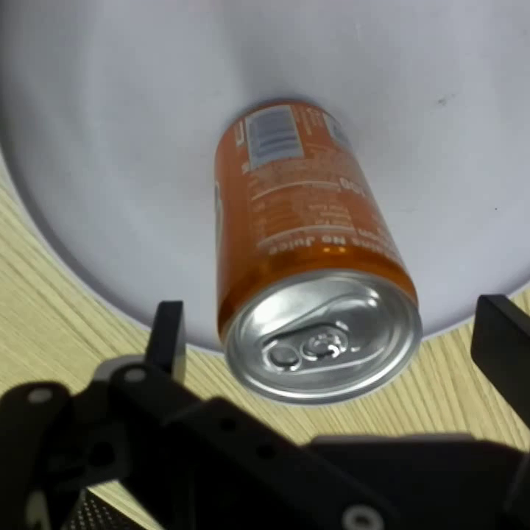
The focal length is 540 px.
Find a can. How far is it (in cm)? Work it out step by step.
Location: (320, 330)
Edges: (217, 276), (387, 229)
Span in pixels = √((387 − 217)² + (276 − 229)²) = 176 px
Actual span ≈ 5.0 cm
Distance from the camera = focal length × actual span / span in pixels = 540 × 5.0 / 176 = 15.3 cm
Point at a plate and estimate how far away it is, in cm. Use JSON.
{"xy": [500, 100], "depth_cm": 21.8}
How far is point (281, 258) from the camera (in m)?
0.14
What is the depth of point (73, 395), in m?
0.12
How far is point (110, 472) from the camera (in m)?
0.12
